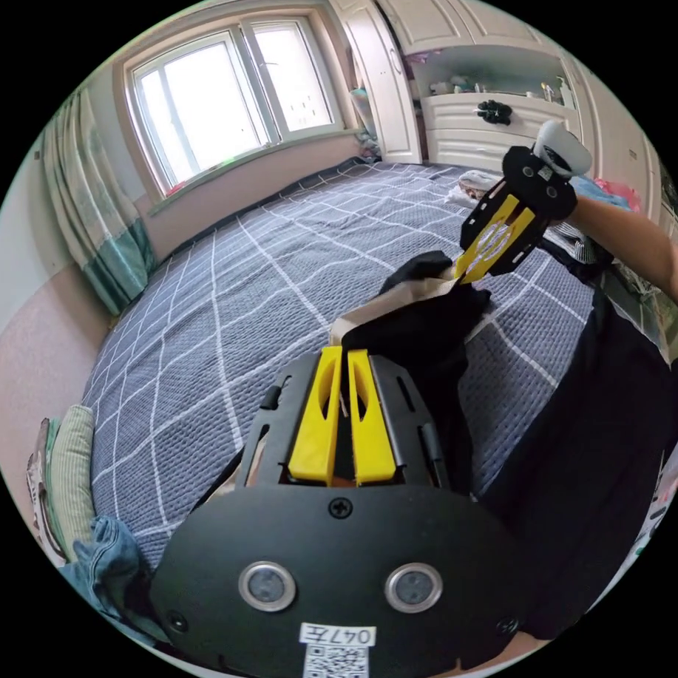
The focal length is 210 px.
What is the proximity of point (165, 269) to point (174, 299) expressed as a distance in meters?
0.79

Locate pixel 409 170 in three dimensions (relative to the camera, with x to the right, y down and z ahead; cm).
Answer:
(50.0, -121.8, 116.2)

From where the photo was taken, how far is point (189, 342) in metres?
0.43

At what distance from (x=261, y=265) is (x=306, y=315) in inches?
12.95

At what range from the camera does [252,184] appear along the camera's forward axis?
1.27 meters

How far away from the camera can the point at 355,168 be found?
4.808 ft

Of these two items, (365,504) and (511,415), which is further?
(511,415)

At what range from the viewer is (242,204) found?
4.346 ft

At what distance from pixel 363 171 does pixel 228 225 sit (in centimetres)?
116.3

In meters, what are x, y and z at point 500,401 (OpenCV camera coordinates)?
(0.200, 0.075, 0.205)

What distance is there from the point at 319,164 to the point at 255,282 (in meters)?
1.60

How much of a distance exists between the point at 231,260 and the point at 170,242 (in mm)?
1092

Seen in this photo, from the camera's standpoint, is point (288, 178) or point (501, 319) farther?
point (288, 178)

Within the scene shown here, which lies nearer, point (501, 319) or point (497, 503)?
point (497, 503)

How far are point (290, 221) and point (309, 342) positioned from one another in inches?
30.22

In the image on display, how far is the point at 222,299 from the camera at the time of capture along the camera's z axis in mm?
517

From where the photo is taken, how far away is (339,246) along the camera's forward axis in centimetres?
56.3

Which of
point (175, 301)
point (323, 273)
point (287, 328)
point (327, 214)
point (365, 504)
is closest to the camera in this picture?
point (365, 504)

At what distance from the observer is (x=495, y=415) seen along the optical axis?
19.6cm

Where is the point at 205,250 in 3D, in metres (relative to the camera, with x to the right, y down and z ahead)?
(-0.796, -0.532, 1.030)

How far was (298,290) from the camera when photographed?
0.45 metres

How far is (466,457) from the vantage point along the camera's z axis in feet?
0.53

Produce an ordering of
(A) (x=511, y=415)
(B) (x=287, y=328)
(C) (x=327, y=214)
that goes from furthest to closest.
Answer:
(C) (x=327, y=214) → (B) (x=287, y=328) → (A) (x=511, y=415)
